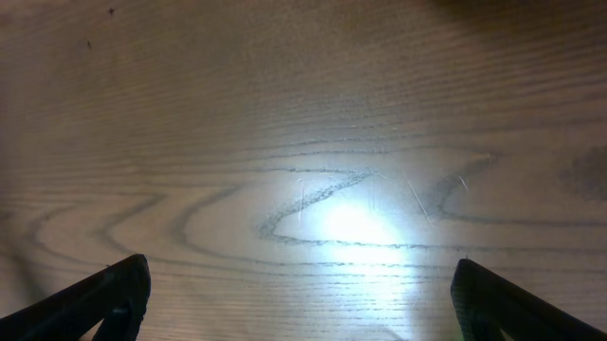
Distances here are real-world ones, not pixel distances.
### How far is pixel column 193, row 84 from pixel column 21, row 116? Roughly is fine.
It's about 8 in.

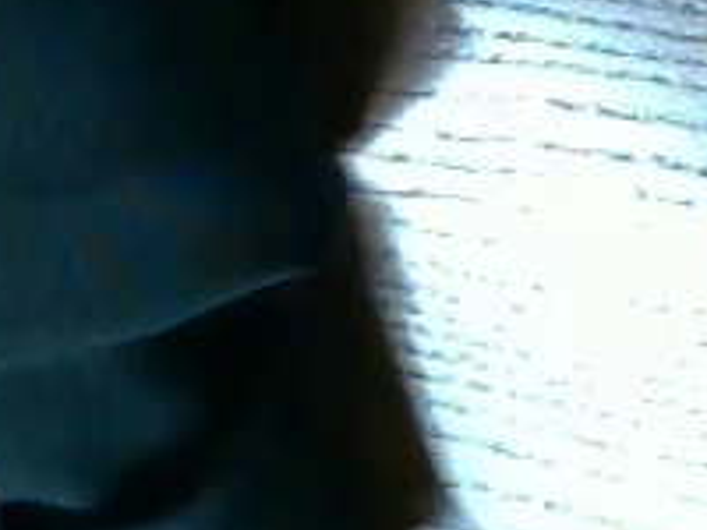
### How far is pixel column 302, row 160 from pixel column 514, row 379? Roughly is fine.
It's about 2 in.

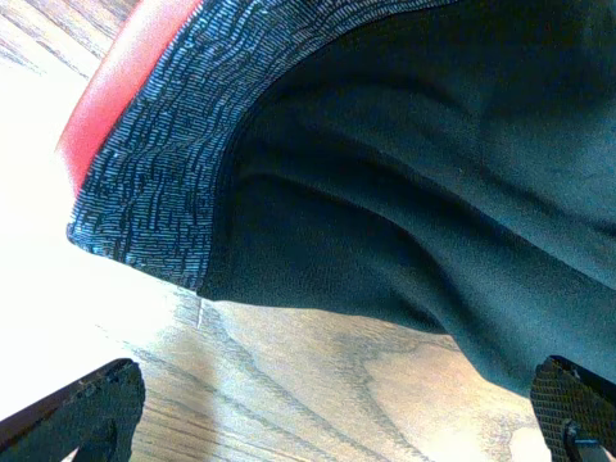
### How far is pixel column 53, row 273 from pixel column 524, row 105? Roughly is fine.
It's about 7 in.

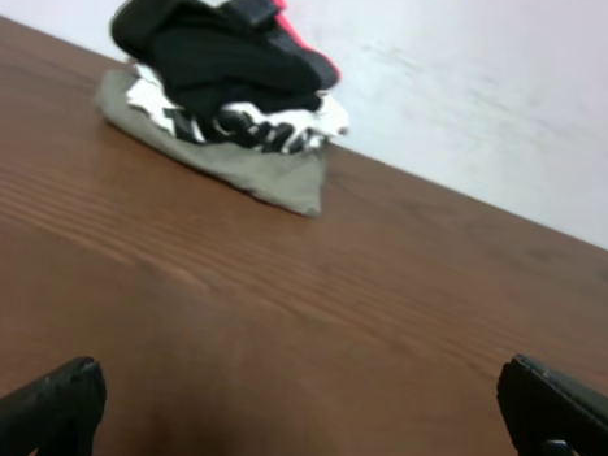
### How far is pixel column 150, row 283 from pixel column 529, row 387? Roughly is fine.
It's about 11 in.

